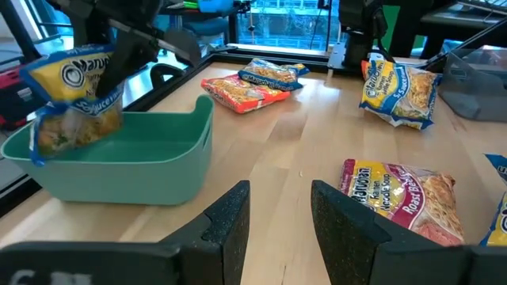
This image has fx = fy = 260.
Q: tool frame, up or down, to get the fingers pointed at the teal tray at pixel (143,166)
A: Move the gripper down.
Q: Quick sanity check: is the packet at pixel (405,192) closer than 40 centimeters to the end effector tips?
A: yes
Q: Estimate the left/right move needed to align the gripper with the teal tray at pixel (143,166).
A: Approximately 11.7 centimeters to the left.
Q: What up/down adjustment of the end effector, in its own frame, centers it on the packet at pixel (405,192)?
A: The gripper should go 7.8 centimeters down.
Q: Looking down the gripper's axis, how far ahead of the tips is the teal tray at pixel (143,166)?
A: Close to 12.5 centimeters.
